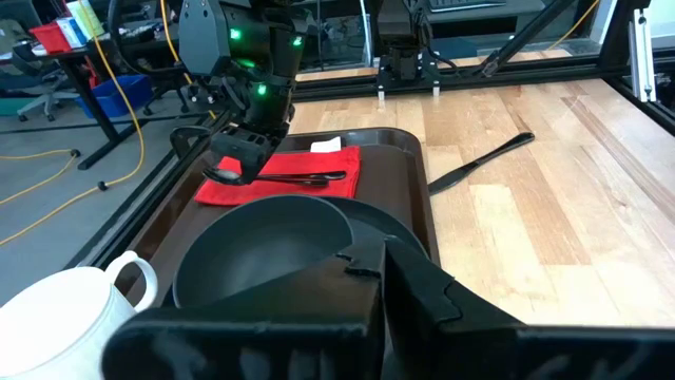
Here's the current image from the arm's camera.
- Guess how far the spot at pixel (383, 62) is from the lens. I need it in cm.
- The depth is 74.9 cm.
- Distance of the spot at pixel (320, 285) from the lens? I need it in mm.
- Estimated at 64 mm.
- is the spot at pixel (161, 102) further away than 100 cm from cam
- Yes
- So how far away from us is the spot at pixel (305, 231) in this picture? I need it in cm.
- Somewhere near 32.6 cm.
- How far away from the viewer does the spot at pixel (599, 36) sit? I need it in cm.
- Depth: 67.5 cm.
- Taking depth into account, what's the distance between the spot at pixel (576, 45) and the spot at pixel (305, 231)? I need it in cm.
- I'd say 73.8 cm.
